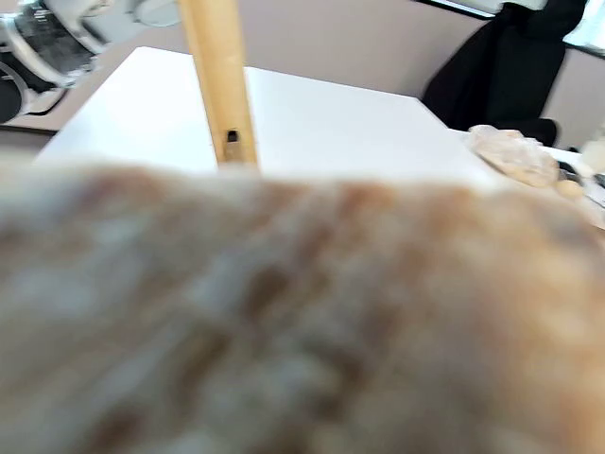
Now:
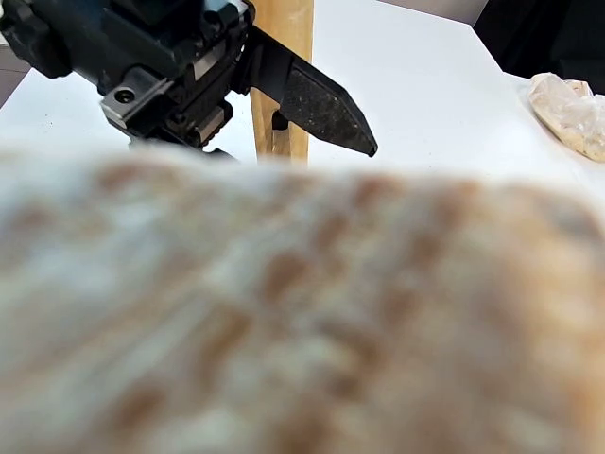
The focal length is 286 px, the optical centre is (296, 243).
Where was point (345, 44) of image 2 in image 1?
[319, 112]
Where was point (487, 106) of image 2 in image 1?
[439, 151]
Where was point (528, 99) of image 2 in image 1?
[471, 145]
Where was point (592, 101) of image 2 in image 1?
[524, 142]
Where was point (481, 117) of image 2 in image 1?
[436, 159]
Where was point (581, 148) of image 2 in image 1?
[523, 178]
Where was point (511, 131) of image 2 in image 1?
[462, 168]
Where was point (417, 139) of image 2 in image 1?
[386, 174]
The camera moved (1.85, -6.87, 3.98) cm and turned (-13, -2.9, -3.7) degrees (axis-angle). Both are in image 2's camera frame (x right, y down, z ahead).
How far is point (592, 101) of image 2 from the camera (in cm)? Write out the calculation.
Match in image 1: (524, 142)
Lens distortion: too large to triangulate
Depth ~ 52.3 cm
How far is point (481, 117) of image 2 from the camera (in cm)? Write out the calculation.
Match in image 1: (436, 159)
Lens distortion: small
Without the rotation = (436, 159) rotated by (13, 2.9, 3.7) degrees = (478, 90)
Parallax in y = 90 - 117 = -27 px
Pixels from centre = 90 - 243 = -153 px
Depth = (focal length * move down - pixels from centre * move ahead) / parallax = (286 * (-6.87) - (-153) * 3.98) / (-27) = (-1964.82 - (-608.94)) / (-27) = -1355.88 / (-27) = 50.2 cm
